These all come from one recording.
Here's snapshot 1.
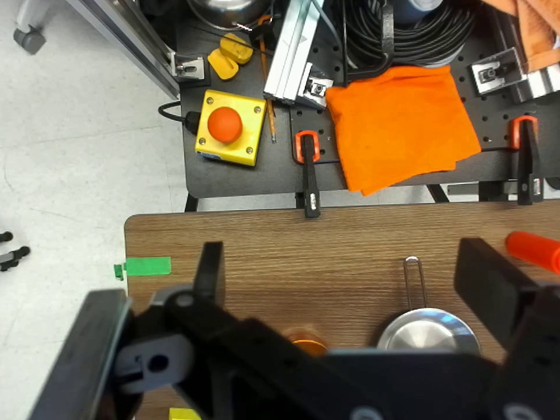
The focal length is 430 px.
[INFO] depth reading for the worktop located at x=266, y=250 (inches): 22.1
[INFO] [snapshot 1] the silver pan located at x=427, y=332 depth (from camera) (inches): 22.1
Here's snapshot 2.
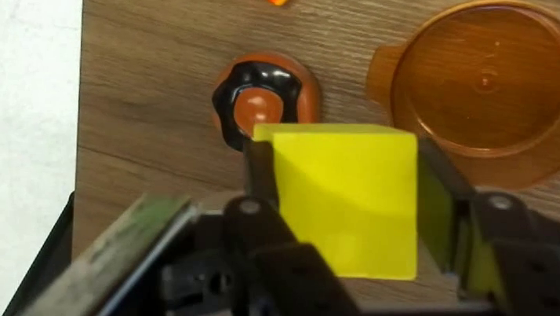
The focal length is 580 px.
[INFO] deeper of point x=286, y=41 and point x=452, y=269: point x=286, y=41
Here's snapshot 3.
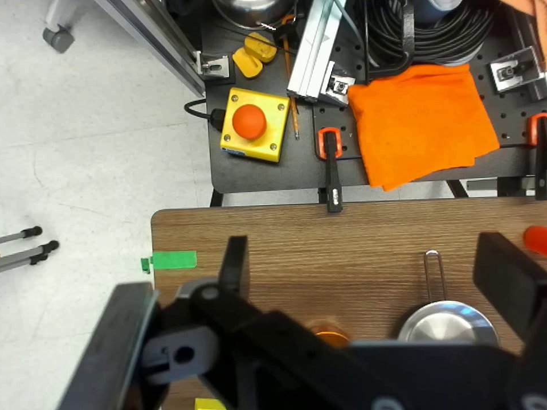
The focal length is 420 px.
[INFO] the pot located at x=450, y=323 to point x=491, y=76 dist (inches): 12.7
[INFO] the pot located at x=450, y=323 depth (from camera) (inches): 21.4
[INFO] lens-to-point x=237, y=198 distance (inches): 43.4
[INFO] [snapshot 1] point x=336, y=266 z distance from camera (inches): 22.2
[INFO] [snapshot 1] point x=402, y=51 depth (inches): 20.7
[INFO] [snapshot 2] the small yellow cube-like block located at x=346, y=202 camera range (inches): 6.3
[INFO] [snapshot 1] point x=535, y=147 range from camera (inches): 20.5
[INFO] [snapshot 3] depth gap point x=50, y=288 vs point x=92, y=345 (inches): 47.8
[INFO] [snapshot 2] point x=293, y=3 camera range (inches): 11.8
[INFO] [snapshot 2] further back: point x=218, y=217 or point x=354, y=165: point x=354, y=165
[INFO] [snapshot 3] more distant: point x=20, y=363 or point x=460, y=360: point x=20, y=363
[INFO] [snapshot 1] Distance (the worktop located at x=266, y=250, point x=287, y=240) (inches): 1.2
